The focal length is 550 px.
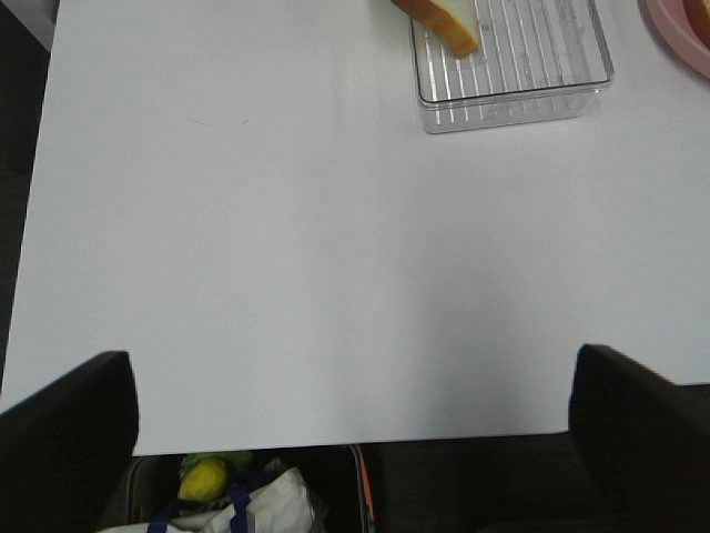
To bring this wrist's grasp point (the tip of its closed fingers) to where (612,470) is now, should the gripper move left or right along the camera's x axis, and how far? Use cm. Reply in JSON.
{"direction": "right", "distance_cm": 5.0}

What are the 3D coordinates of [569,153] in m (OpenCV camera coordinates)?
(0.160, -0.065, 0.406)

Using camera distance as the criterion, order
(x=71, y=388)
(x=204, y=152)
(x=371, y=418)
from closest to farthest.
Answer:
(x=71, y=388) → (x=371, y=418) → (x=204, y=152)

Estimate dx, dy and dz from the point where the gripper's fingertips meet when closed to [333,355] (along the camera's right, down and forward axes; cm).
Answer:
(-1.3, 4.5, 25.0)

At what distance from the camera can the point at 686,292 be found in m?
0.365

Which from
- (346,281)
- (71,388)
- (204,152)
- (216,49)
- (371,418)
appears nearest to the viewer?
(71,388)

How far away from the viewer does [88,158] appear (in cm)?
44.1

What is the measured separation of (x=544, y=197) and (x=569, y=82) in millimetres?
99

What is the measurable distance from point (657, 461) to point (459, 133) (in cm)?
35.1

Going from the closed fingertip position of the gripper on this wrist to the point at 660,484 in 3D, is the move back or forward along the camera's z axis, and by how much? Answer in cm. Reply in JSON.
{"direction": "back", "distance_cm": 2.9}

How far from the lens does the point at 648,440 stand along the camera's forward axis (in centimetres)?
9.4

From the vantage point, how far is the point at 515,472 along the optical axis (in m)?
0.864

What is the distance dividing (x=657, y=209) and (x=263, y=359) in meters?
0.293

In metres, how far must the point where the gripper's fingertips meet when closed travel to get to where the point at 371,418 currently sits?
0.249

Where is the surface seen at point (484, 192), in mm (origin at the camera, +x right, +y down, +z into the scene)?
(96, -36, 402)

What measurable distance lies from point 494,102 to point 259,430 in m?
0.270

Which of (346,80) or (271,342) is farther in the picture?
(346,80)

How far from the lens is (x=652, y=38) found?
0.434 meters

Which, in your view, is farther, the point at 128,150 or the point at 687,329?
the point at 128,150

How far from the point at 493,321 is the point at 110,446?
298 millimetres

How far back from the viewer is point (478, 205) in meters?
0.398

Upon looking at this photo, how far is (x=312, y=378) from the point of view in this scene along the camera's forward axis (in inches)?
14.47

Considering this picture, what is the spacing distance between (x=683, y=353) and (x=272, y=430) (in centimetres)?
26.9

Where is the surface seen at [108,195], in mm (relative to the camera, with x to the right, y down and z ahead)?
(-190, -36, 428)

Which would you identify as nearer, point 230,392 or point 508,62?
point 230,392

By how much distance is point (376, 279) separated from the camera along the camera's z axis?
38.6 centimetres

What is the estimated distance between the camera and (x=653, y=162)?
39.8cm
